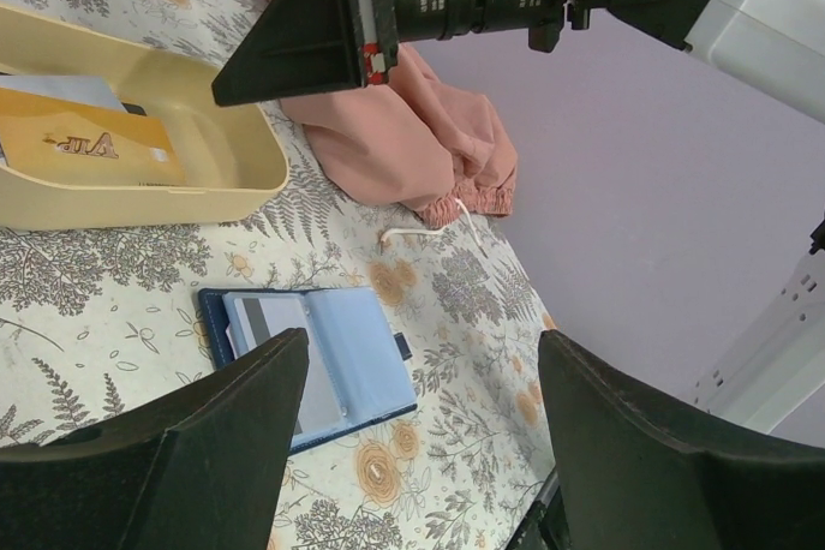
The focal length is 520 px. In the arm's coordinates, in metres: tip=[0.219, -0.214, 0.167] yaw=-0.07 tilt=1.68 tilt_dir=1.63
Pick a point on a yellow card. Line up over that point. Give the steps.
Yellow card: at (79, 144)
Spot straight below the gripper: (144, 507)
Offset right in the picture ≈ -0.110 m
Offset up in the picture ≈ 0.128 m
Picture right, in the arm's axes = (cos(yaw), sin(yaw)) = (cos(-0.07), sin(-0.07)) = (0.998, -0.070)
Picture up, in the arm's axes = (-sin(yaw), cos(yaw)) = (0.070, 0.998)
Move = offset right * picture right + offset up * picture up = -0.110 * (0.998, -0.070) + 0.128 * (0.070, 0.998) = (-0.101, 0.135) m
New position = tip + move = (0.219, -0.214) + (-0.101, 0.135) = (0.118, -0.079) m
Length of the move = sqrt((-0.101)^2 + 0.135^2) = 0.169 m
Already lined up (within 0.02 m)? 0.169 >= 0.02, so no
